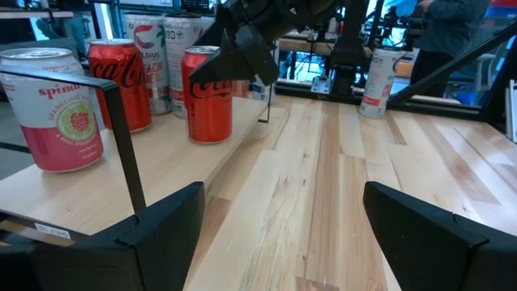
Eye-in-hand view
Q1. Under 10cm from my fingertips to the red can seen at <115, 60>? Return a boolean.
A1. False

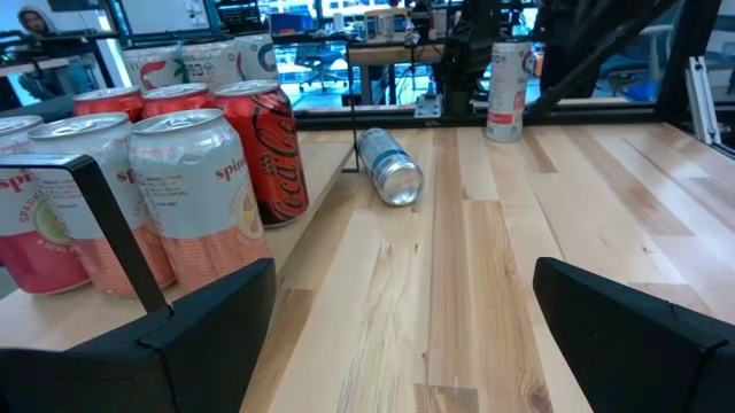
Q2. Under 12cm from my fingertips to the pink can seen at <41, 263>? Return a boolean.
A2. False

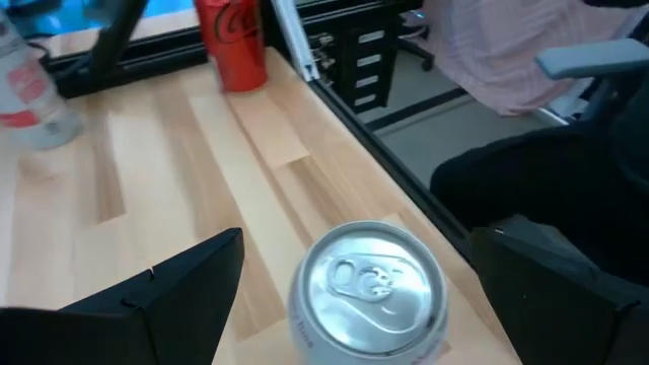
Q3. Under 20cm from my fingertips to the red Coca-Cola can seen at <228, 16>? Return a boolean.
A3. False

